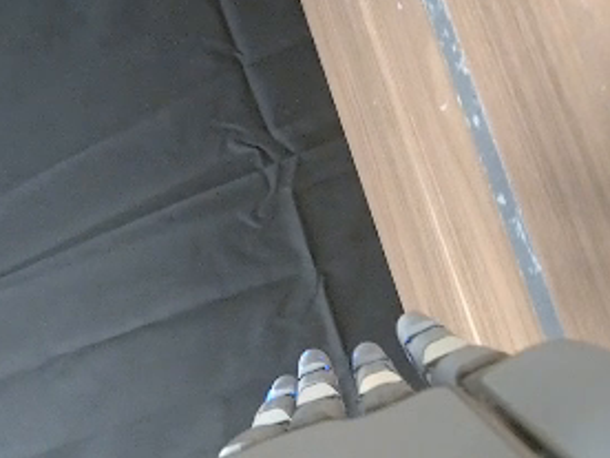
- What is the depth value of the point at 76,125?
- about 53.9 cm
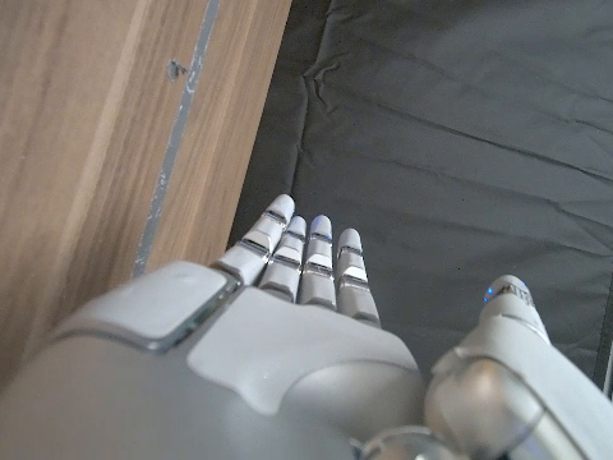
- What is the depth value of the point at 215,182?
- about 38.9 cm
